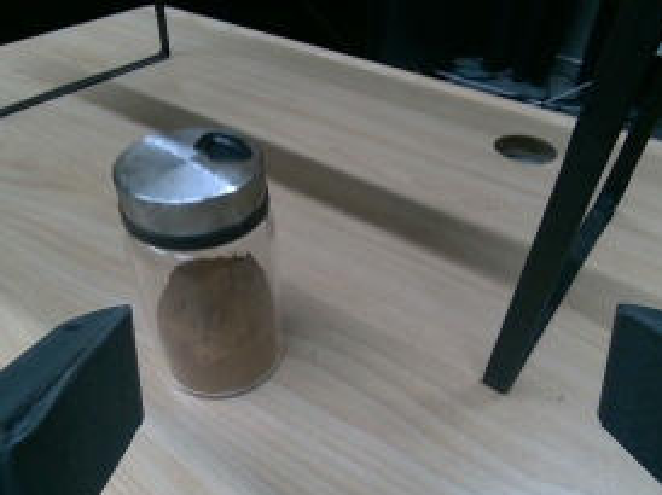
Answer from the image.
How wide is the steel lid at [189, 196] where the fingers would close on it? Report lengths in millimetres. 49 mm
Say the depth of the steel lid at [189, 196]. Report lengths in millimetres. 166 mm
